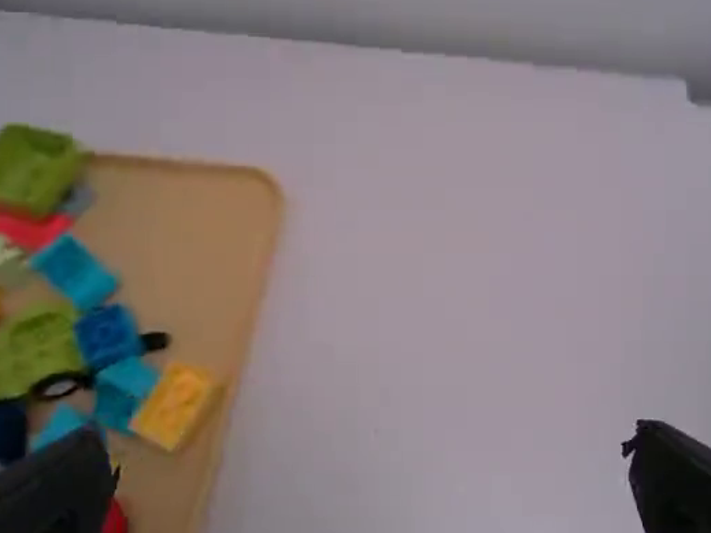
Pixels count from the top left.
- nearer item, the yellow block at pixel [174, 408] vs the surface at [134, 215]: the yellow block at pixel [174, 408]
- nearer to lens (the surface at [350, 476] / the surface at [651, 129]): the surface at [350, 476]
- viewer distance to the surface at [204, 350]: 36.3cm
- the surface at [123, 263] camera depth: 39.8cm
- distance between the surface at [123, 263] and the yellow block at pixel [174, 408]: 13.2cm
- the surface at [91, 270] depth (from camera): 37.6cm
